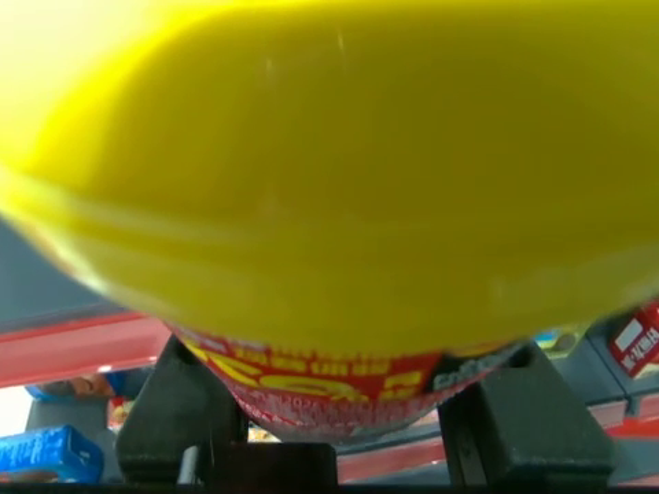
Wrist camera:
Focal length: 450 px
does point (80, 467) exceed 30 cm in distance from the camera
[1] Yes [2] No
[1]
